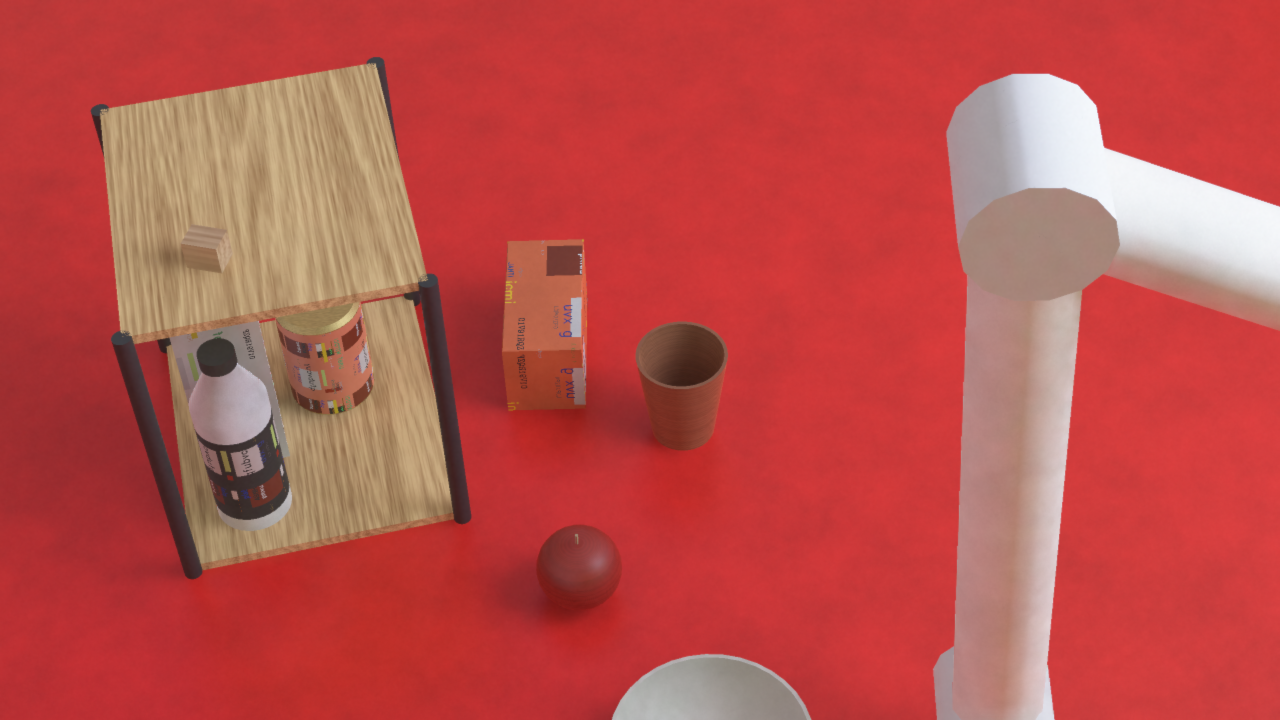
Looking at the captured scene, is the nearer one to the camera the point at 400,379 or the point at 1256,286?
the point at 1256,286

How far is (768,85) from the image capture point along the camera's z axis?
213.6 cm

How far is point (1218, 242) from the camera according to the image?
1109mm

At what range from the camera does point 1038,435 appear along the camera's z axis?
4.002 ft

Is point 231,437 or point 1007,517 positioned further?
point 231,437

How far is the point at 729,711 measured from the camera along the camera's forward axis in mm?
1609

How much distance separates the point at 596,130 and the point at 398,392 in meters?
0.40

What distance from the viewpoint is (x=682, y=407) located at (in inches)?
68.92

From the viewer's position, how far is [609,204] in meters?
2.02

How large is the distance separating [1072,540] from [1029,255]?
2.243ft

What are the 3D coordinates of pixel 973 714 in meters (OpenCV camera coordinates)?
(0.233, 0.247, 1.447)

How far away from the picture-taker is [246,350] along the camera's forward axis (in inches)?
66.78

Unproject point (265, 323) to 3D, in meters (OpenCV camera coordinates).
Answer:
(-0.345, -0.034, 1.912)

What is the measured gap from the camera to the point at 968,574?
1340mm

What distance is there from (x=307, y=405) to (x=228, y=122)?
0.906 feet

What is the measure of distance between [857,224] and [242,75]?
67.2cm

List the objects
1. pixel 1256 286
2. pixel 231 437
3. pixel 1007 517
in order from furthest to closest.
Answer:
pixel 231 437
pixel 1007 517
pixel 1256 286

